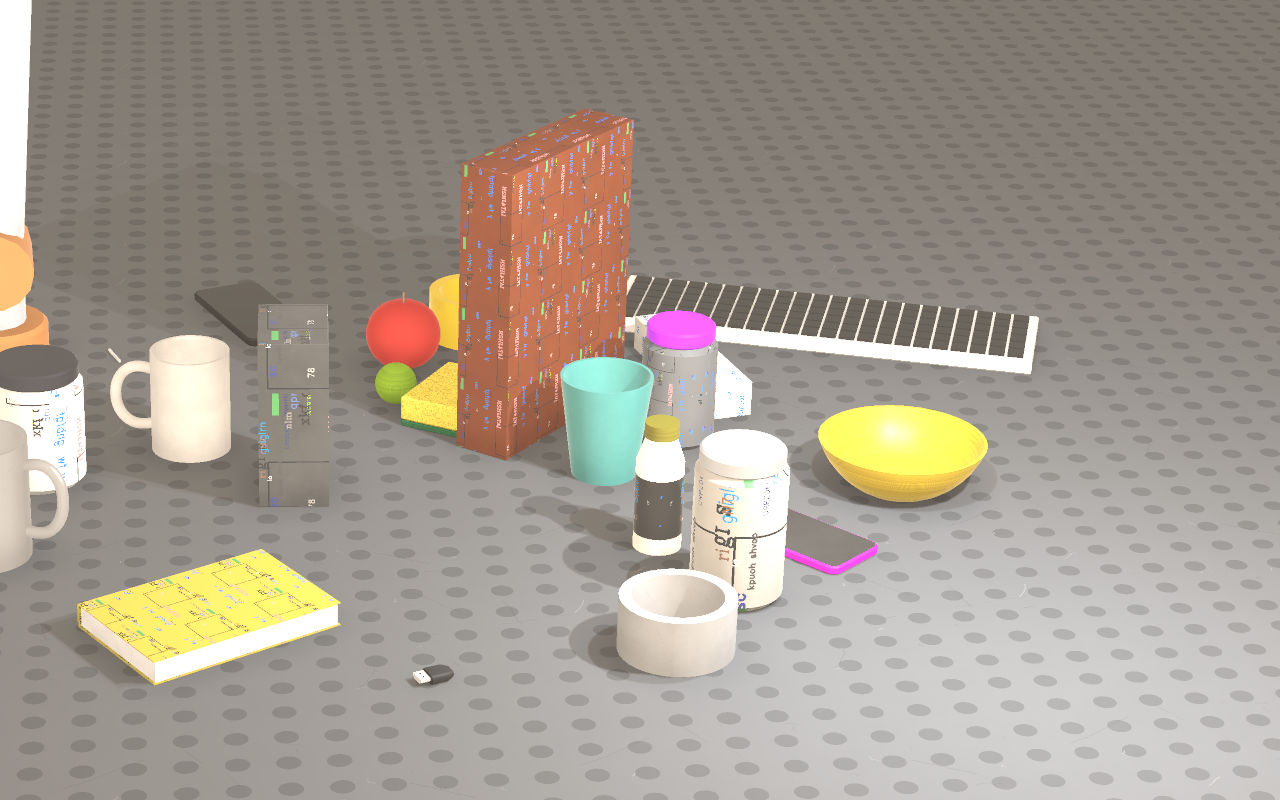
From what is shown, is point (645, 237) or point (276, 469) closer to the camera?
point (276, 469)

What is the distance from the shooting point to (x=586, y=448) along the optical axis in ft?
8.67

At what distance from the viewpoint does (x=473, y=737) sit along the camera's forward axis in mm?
2235

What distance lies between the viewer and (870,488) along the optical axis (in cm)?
262.6

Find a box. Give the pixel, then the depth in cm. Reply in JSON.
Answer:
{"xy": [539, 274], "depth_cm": 266.9}

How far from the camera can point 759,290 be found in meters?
3.08

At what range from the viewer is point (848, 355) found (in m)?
2.96

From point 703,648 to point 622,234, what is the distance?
58.0 cm

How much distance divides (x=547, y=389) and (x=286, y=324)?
283 millimetres

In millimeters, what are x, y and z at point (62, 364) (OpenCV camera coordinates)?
(-508, -31, 2575)

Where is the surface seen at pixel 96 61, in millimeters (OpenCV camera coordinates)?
(-701, -437, 3774)

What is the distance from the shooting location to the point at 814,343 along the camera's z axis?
296.4 cm

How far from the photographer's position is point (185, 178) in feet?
11.07

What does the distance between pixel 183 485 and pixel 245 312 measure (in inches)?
15.66

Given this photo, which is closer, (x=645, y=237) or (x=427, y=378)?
(x=427, y=378)

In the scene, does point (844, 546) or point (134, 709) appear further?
point (844, 546)

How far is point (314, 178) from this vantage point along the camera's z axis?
339.3 centimetres

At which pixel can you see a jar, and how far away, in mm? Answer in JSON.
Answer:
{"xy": [741, 513], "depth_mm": 2400}

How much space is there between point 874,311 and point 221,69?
1121 mm
